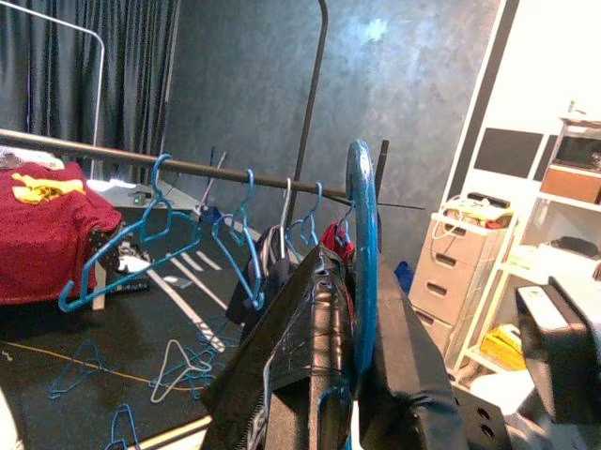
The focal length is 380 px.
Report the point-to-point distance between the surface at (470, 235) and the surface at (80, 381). 1.43 m
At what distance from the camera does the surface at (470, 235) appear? 1.48 m
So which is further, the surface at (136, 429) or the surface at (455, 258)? The surface at (455, 258)
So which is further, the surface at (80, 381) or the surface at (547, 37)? The surface at (547, 37)
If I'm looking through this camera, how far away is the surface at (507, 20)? 1.67 m
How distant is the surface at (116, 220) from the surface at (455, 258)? 1.33 m
